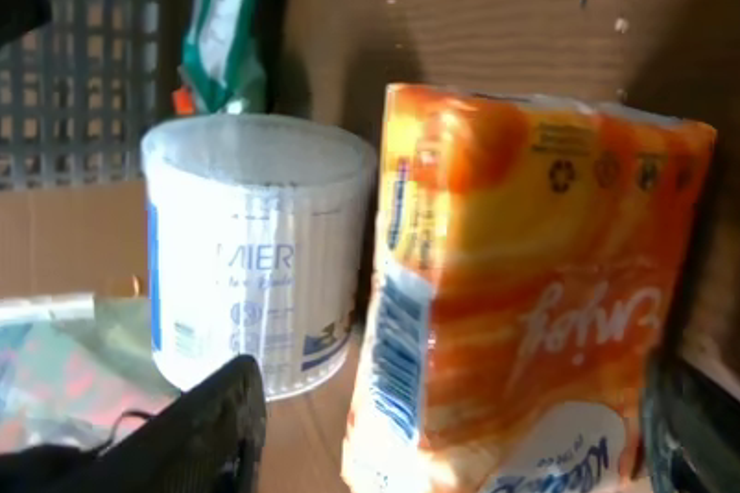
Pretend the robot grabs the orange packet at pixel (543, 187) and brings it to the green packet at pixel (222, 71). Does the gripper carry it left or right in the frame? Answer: left
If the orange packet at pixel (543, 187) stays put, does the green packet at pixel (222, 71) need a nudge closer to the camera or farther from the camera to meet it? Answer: closer
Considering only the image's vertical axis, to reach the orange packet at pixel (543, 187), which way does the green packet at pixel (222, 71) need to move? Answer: down
